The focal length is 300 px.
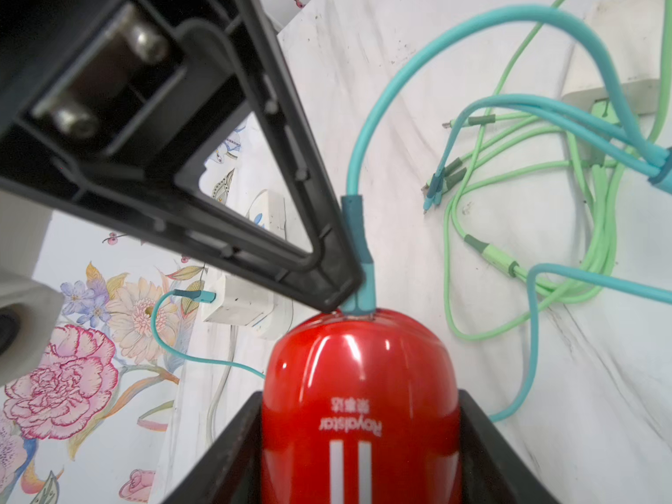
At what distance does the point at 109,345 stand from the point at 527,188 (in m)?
0.649

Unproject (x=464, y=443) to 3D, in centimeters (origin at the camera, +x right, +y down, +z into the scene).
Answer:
(3.6, 4.9, 8.1)

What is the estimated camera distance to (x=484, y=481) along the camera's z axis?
0.070 meters

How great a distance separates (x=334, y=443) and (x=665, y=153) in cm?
11.4

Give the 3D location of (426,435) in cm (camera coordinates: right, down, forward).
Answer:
(2.1, 4.0, 6.8)

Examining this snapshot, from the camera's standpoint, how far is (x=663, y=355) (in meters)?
0.125

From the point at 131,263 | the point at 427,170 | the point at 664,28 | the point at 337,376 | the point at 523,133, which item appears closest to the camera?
the point at 337,376

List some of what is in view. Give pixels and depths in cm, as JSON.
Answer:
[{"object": "white power block", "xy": [237, 306], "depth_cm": 30.9}]

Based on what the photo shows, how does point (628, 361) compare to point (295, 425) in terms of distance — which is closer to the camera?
point (295, 425)

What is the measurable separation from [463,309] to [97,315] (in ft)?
1.935

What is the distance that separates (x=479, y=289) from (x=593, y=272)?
64mm

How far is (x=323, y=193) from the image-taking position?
7.3cm

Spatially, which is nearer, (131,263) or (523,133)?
(523,133)

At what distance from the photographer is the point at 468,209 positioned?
214 millimetres

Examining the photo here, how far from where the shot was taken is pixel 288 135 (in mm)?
69

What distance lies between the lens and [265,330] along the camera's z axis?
13.33 inches

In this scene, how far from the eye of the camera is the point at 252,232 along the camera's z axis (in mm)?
82

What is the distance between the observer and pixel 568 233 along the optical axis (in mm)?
162
